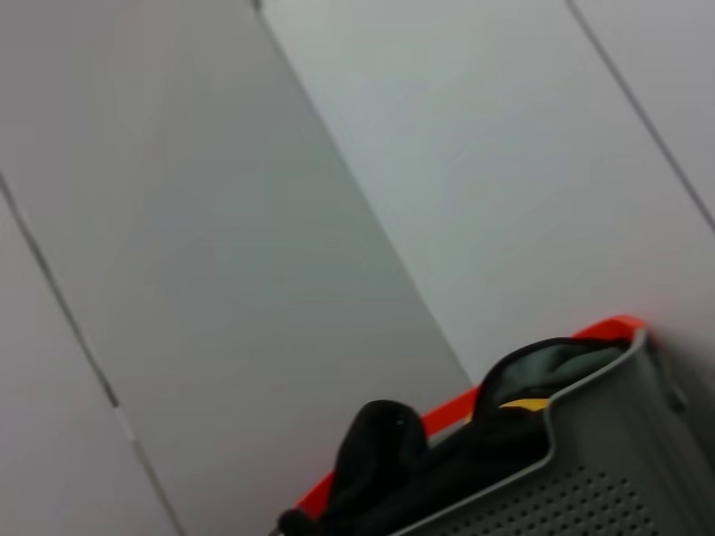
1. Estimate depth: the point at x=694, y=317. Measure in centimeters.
Approx. 61.8 centimeters.
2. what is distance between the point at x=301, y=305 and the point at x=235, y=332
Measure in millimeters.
Approx. 85 millimeters.
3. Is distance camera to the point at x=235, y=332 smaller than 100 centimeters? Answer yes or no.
Yes.
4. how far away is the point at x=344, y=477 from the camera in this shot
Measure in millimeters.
Approx. 565 millimeters.
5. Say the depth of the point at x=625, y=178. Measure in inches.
Approx. 24.4 inches.
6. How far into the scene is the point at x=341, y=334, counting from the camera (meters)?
Approx. 0.809 meters.
